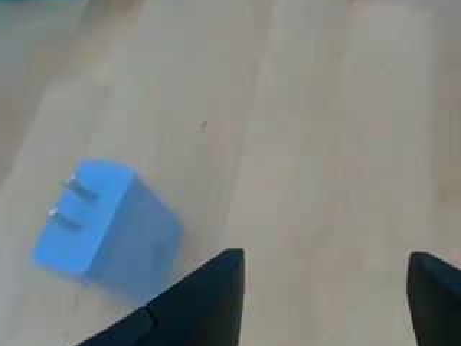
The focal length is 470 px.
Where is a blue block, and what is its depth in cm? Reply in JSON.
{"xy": [111, 235], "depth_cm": 17.4}
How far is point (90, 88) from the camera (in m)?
0.29
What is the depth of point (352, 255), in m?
0.20
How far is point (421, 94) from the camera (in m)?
0.23
